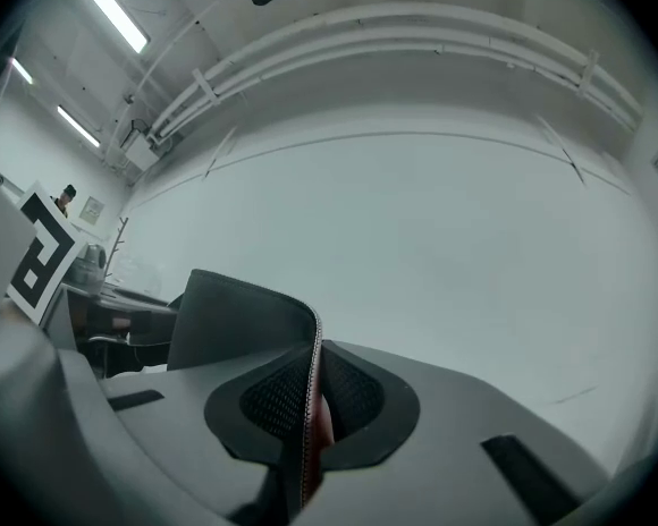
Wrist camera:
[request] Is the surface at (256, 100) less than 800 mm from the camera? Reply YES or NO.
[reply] NO
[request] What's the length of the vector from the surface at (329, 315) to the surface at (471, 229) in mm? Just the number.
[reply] 497
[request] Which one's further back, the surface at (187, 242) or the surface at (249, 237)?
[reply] surface at (187, 242)
